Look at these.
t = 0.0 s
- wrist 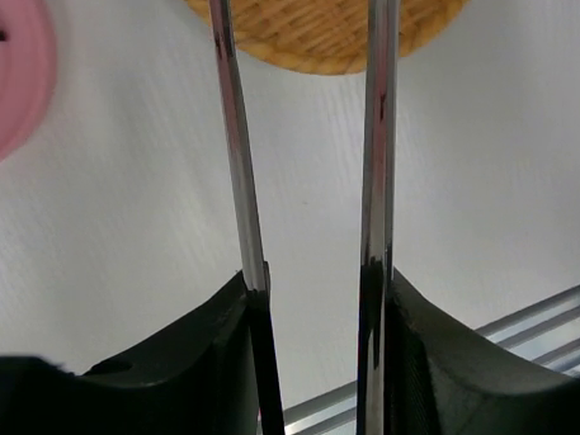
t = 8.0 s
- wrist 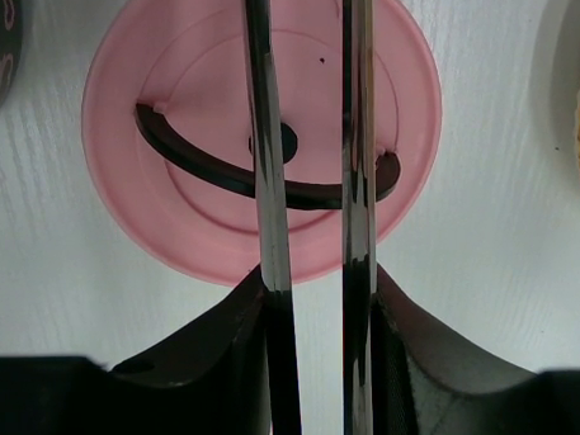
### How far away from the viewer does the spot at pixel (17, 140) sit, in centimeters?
17.1 centimetres

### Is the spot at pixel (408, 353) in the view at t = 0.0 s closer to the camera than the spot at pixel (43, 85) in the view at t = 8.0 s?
yes

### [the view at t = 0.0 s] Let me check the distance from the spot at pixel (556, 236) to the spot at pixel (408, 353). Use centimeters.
29.5 centimetres

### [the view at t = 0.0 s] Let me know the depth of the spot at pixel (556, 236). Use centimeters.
33.5 centimetres

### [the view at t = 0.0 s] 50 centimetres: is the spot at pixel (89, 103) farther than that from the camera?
no

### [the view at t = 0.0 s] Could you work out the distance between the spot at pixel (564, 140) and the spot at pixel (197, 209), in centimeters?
23.6 centimetres

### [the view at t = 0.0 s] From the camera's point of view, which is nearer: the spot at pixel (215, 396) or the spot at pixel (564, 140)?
the spot at pixel (215, 396)

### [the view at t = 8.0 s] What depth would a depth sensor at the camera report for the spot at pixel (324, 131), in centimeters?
17.0 centimetres

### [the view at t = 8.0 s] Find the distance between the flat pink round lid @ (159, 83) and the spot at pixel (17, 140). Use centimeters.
5.8 centimetres

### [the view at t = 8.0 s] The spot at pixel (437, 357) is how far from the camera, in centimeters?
7.8 centimetres

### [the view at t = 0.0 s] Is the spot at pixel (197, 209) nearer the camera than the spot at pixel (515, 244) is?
yes

